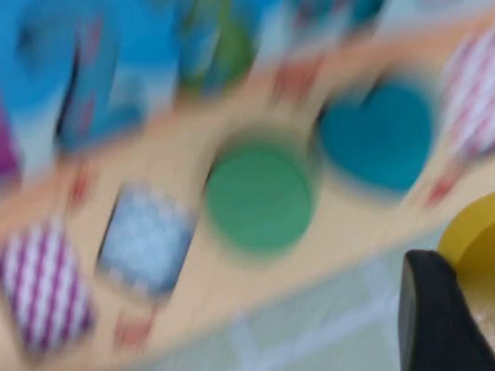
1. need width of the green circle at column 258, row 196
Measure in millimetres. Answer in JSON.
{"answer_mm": 36}
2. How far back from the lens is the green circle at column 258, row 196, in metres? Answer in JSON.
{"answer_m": 0.191}
